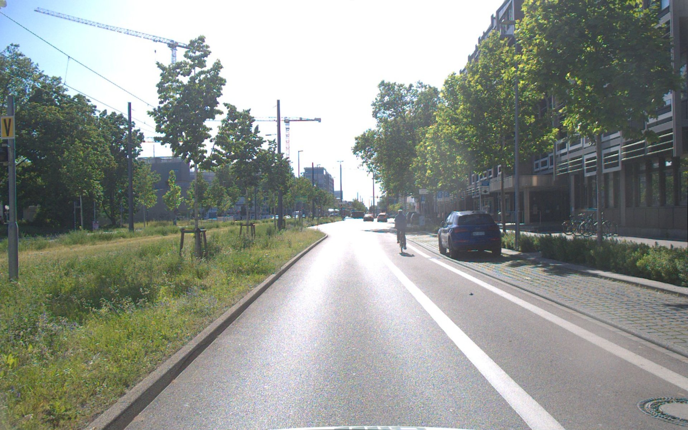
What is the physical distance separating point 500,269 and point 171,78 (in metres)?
10.7

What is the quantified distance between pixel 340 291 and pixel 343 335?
461 cm

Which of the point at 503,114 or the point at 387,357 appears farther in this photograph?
the point at 503,114

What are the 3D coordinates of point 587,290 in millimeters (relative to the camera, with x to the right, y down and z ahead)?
(5047, 1591, 12271)

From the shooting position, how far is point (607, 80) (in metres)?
14.8

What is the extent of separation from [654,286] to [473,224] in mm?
10075

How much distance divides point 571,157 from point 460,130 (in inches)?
434

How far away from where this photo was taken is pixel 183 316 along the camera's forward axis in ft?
28.1

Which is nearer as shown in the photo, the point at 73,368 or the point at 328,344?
the point at 73,368

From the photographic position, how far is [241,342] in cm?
731

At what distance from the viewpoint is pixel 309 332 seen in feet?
26.2

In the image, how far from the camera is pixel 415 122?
6908 centimetres

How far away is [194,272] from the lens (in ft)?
47.0

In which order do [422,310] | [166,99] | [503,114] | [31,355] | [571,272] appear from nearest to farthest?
[31,355] → [422,310] → [571,272] → [166,99] → [503,114]

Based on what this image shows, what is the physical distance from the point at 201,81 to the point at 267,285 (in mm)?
6994

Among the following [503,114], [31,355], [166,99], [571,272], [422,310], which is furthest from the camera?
[503,114]

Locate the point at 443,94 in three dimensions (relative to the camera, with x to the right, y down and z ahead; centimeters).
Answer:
(620, -736, 3809)

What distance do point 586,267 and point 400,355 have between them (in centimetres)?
1105

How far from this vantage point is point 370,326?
330 inches

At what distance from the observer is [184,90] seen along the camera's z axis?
1567 cm

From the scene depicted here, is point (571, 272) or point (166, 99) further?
point (166, 99)

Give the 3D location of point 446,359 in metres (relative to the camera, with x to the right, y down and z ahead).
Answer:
(1.09, 1.59, 6.51)

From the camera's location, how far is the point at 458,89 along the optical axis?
2538 cm
